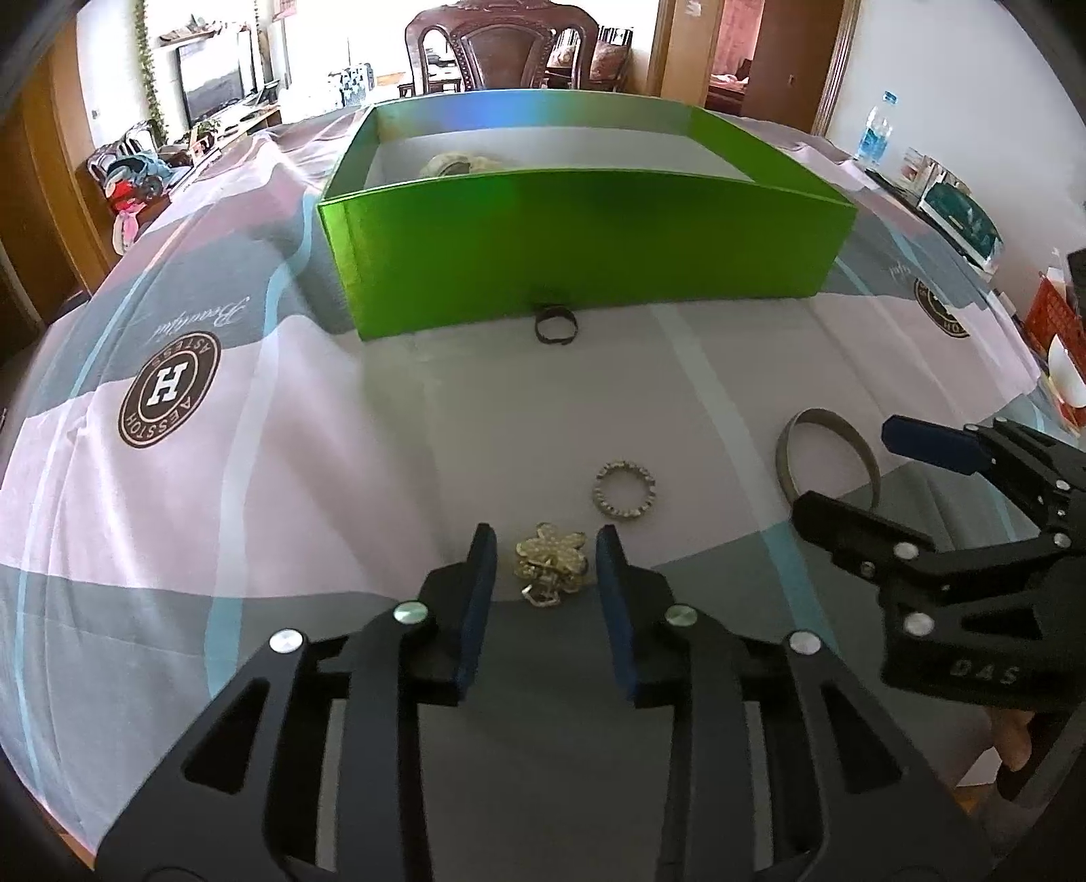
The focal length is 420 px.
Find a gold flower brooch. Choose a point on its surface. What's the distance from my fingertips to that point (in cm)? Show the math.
Where the fingertips would meet: pixel (543, 539), depth ≈ 13.1 cm
Gold flower brooch: pixel (548, 557), depth ≈ 12.1 cm
Forward = object depth - fingertip depth = 12.1 - 13.1 = -1.0 cm
Right of the fingertips ≈ 0.2 cm
Down from the fingertips ≈ 0.3 cm
Total distance = √(forward² + right² + down²) = √((-1.0)² + 0.2² + 0.3²) = 1.1 cm
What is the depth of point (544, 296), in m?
0.183
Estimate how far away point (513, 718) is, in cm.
9.9
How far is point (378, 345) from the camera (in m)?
0.177
